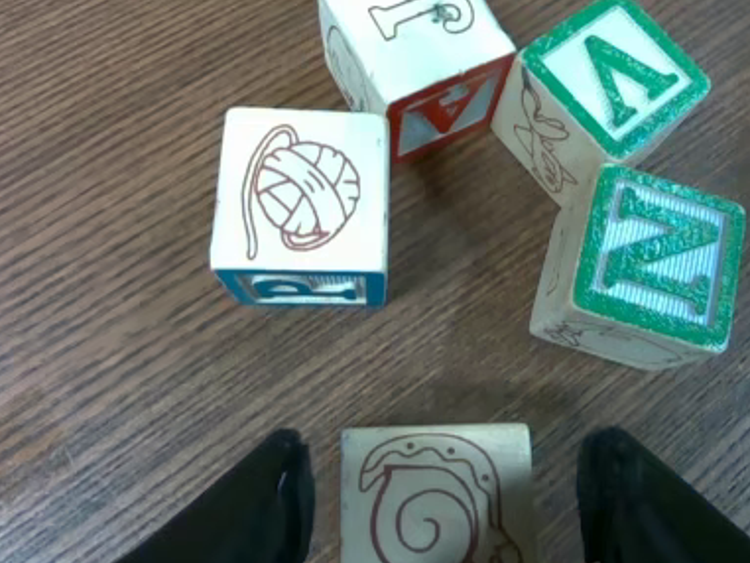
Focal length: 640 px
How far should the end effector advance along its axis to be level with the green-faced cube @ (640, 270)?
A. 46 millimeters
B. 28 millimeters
B

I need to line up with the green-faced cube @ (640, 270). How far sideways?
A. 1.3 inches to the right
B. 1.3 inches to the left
A

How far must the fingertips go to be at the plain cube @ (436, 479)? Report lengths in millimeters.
5 millimeters.

